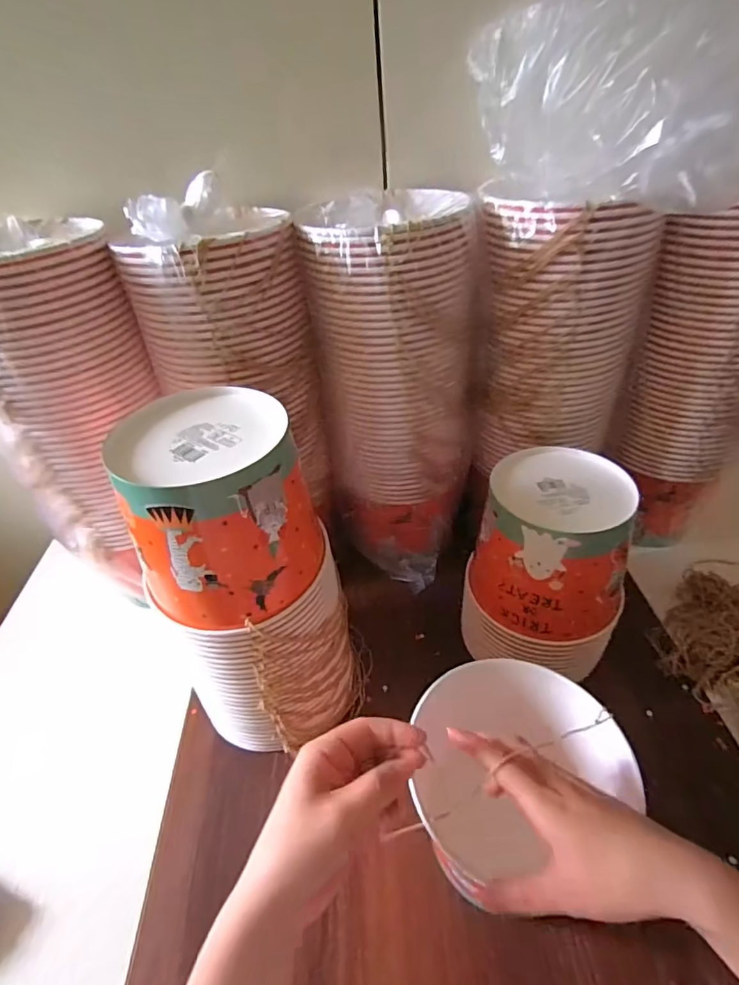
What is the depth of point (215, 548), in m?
0.38
